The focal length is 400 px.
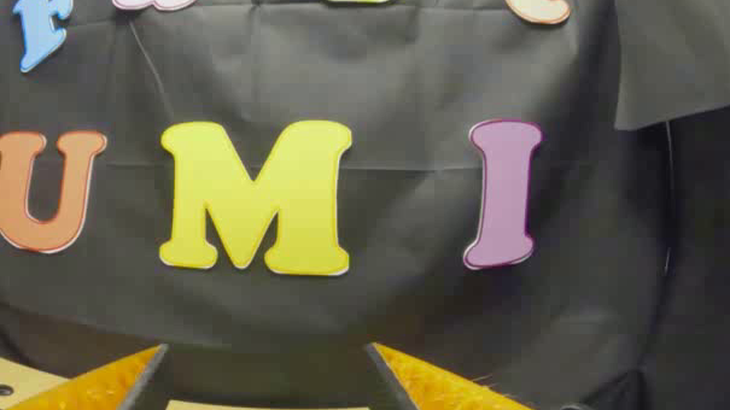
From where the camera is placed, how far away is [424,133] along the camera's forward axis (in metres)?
0.73

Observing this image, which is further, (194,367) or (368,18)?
(368,18)

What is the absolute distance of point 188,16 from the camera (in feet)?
2.30

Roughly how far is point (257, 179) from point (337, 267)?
0.23 m

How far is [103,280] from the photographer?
615mm

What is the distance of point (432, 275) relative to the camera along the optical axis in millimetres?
719

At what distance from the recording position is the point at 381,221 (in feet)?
2.31

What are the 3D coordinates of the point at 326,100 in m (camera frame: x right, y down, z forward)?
(-0.069, -0.226, 0.716)

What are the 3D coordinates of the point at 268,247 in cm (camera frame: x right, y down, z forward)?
(-17.0, 8.9, 67.6)

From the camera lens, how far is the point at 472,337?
758mm

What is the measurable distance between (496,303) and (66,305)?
0.88 metres

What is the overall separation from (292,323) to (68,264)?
47.4 cm

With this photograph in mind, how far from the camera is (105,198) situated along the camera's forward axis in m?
0.63

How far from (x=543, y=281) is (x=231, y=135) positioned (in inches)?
28.43

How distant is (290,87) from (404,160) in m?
0.27

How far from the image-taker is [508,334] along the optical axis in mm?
762

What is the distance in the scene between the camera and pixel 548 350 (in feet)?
2.46

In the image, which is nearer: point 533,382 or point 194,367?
point 194,367

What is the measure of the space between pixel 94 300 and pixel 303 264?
43.0 centimetres

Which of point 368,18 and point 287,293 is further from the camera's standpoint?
point 368,18

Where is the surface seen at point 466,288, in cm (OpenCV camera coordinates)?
(20.7, 18.7, 73.9)
